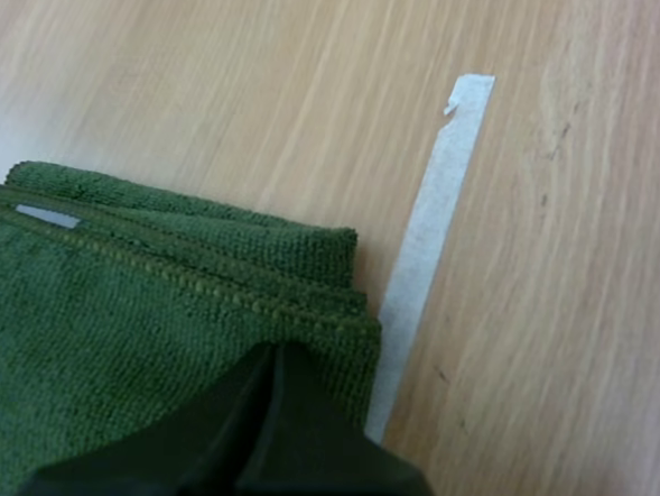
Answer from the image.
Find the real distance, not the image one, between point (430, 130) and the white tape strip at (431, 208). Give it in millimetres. I'd say 27 mm.
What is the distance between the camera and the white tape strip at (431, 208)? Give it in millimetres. 134 mm.
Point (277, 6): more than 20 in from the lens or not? no
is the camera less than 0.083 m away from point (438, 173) no
